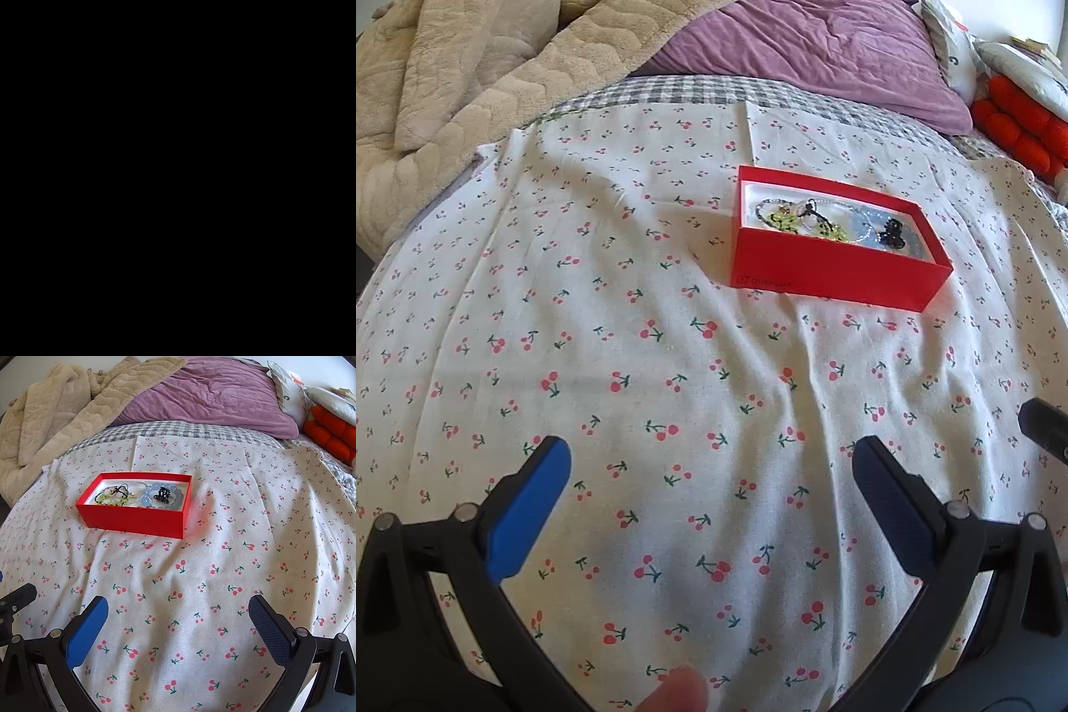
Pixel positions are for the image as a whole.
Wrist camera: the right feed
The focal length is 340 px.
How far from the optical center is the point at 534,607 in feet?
0.418

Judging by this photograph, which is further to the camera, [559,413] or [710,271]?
[710,271]

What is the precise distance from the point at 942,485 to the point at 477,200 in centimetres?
56.4

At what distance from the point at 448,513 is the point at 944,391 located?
1.183 feet

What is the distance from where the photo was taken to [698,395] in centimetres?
20.3

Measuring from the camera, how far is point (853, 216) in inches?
9.89

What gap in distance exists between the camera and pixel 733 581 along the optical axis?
150 mm

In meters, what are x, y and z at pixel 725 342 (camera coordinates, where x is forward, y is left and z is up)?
(0.222, -0.008, 0.009)

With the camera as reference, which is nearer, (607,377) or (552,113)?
(607,377)

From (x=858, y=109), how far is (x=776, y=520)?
0.630 metres

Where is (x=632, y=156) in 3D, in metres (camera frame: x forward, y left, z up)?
(0.332, 0.092, 0.228)

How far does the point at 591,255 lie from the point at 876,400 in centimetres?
24.3

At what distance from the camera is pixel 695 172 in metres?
0.311

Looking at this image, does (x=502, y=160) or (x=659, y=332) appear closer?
(x=659, y=332)

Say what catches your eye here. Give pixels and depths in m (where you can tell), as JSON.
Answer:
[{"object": "green bead bracelet", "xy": [787, 220]}, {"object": "cherry-print cloth", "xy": [669, 384], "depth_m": 0.204}, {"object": "red box", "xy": [839, 268], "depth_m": 0.227}]

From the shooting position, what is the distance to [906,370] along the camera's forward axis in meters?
0.221

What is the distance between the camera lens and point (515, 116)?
341 mm

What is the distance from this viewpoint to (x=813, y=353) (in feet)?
0.731
